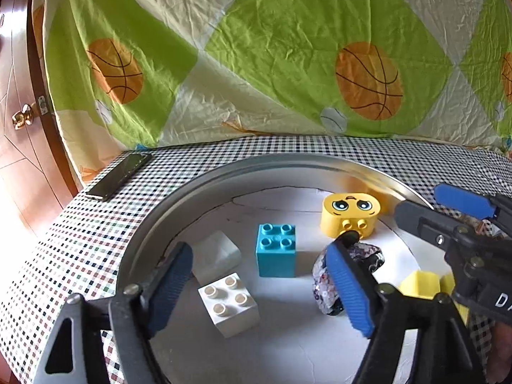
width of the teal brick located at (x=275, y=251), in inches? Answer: 1.3
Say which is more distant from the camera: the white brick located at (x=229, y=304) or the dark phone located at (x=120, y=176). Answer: dark phone
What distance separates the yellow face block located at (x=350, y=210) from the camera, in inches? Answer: 8.0
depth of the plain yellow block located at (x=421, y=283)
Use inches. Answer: 5.0
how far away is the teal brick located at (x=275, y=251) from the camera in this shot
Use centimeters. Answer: 16.6
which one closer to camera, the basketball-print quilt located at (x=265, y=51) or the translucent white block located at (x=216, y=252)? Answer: translucent white block
